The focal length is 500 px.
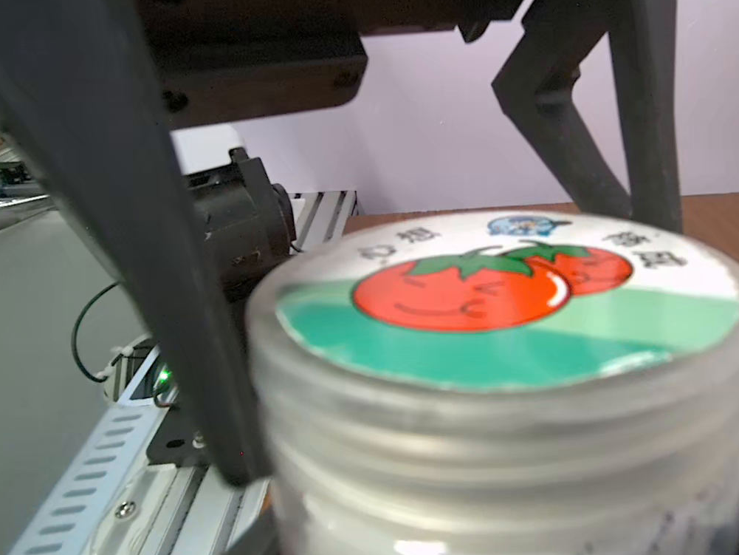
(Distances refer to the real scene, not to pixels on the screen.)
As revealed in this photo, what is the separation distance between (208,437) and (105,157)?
0.123 ft

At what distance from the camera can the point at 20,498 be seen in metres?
0.417

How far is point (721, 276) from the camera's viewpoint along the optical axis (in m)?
0.069

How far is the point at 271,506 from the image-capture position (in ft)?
0.302

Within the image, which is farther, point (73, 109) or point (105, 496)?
point (105, 496)

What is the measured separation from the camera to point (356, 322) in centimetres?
6.9

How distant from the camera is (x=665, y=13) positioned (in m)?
0.103

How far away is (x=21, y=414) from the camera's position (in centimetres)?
49.8

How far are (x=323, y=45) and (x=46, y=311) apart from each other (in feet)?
2.048

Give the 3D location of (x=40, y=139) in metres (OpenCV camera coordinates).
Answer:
(-0.037, -0.016, 0.069)

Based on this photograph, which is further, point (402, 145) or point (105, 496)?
point (402, 145)

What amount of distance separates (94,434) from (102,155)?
0.438m

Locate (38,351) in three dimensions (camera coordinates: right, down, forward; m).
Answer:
(-0.307, 0.063, 0.579)

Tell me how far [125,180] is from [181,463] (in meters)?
0.357

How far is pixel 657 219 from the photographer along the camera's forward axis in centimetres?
11.0

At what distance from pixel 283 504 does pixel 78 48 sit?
5.9cm

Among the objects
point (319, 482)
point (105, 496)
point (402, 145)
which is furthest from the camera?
point (402, 145)

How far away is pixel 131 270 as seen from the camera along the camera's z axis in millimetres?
73

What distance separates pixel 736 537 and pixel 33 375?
591 mm

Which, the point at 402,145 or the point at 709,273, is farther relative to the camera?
the point at 402,145

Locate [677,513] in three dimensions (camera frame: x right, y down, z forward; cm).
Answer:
(3.8, 2.8, 5.7)

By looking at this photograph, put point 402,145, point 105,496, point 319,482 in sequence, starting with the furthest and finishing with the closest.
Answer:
point 402,145 > point 105,496 > point 319,482

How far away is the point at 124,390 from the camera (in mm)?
486
